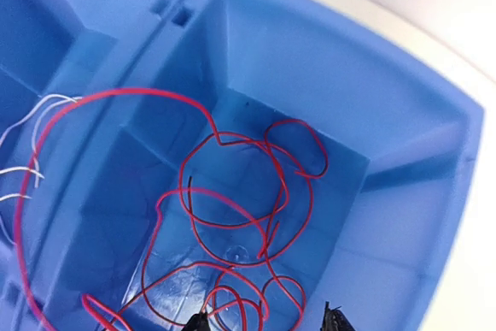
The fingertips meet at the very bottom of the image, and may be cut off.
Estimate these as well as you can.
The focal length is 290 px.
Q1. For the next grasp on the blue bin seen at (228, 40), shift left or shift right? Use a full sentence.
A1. For alignment with the blue bin seen at (228, 40), the direction of travel is left.

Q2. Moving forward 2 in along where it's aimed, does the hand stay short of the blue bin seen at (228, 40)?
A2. Yes.

